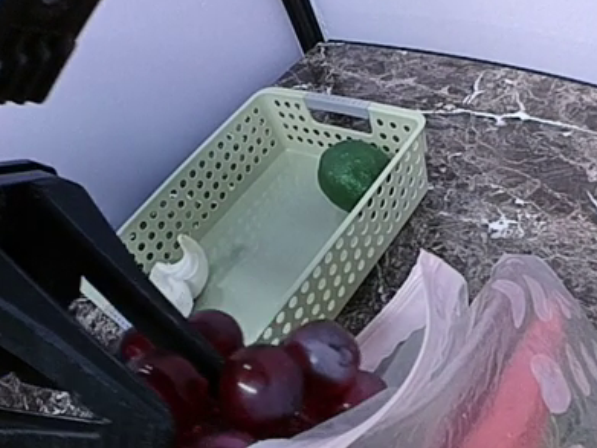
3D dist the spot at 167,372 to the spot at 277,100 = 19 inches.
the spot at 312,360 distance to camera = 5 inches.
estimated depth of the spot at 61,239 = 5 inches.
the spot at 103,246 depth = 5 inches.
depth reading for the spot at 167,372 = 5 inches.
